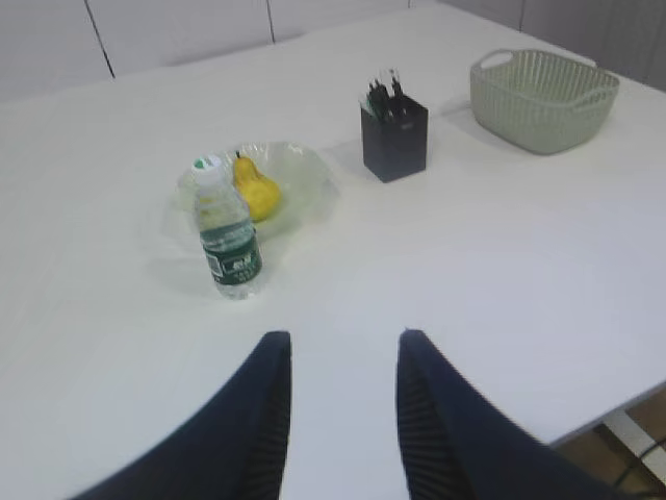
Pixel (427, 373) is at a depth of 9.6 cm.
Pixel (97, 51) is at a depth of 118.3 cm.
Pixel (113, 409) is at a depth of 50.4 cm.
Pixel (155, 49) is at a depth of 123.0 cm.
Pixel (198, 113) is at a depth of 103.0 cm.
Pixel (280, 173) is at a depth of 78.7 cm.
The distance between the camera and pixel (598, 18) comes out to 172.2 cm.
The direct distance between pixel (113, 409) and pixel (97, 51) works out to 95.5 cm.
